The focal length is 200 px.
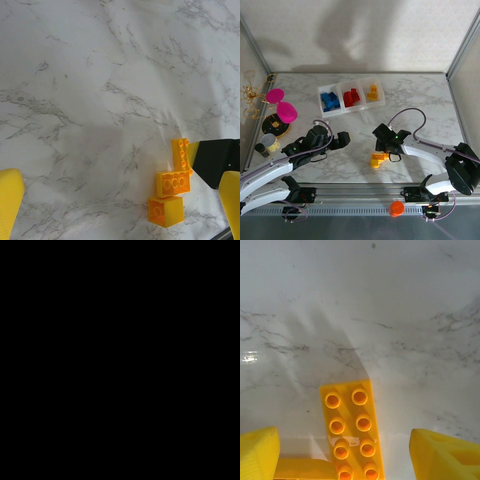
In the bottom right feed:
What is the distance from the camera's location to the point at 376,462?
4.72 inches

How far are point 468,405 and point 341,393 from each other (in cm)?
7.9

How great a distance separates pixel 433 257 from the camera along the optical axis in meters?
0.121

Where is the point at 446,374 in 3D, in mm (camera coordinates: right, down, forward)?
(53, 9, 127)

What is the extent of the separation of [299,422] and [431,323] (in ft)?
0.347

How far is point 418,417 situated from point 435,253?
100mm

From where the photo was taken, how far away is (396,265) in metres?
0.121

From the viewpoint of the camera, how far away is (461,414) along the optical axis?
0.422ft

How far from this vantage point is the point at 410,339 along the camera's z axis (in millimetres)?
125

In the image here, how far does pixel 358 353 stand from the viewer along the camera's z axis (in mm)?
126

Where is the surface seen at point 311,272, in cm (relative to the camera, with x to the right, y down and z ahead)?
(-3.0, -5.5, 12.2)

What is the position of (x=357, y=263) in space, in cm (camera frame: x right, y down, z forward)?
(-0.2, -5.9, 12.1)

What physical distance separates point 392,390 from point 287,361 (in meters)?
0.070

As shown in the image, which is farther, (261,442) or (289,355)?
(289,355)

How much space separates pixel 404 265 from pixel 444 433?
107 mm

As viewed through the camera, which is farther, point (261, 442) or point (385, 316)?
point (385, 316)

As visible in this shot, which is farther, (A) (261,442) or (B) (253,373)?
(B) (253,373)

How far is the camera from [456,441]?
0.079 meters

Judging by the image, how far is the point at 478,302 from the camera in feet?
0.403

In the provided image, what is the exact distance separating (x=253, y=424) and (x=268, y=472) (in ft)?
0.208

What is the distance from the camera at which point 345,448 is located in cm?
11.6
